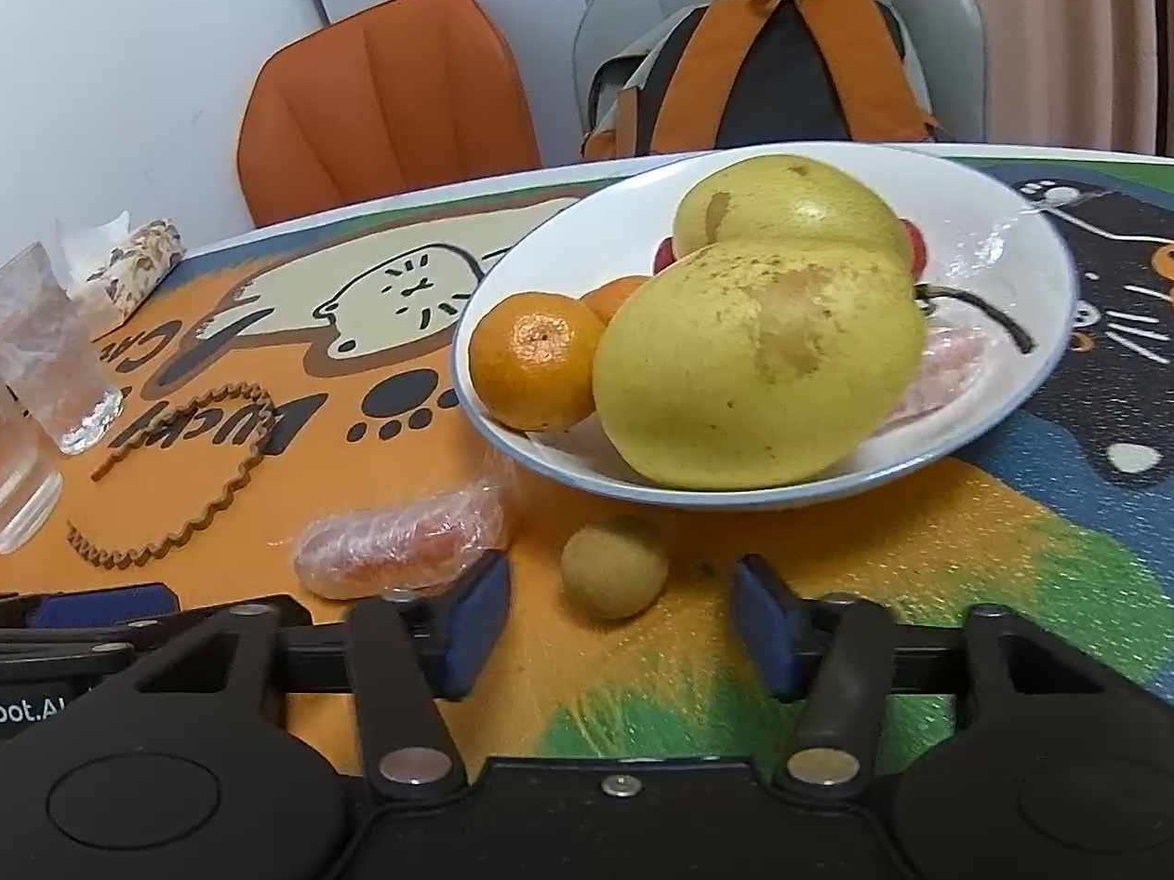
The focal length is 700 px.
Moving the white bowl at 1039,316 over to the plastic-wrapped pink fruit at 400,544 requires a horizontal shift in the frame to the left.
The side of the image the plastic-wrapped pink fruit at 400,544 must move toward to reach the small tan round fruit at 611,567 is the right.
Vertical direction in the photo, the plastic-wrapped pink fruit at 400,544 to the white bowl at 1039,316: up.
Sliding the white bowl at 1039,316 over to the small tan round fruit at 611,567 would move it in the image in this vertical direction: down.
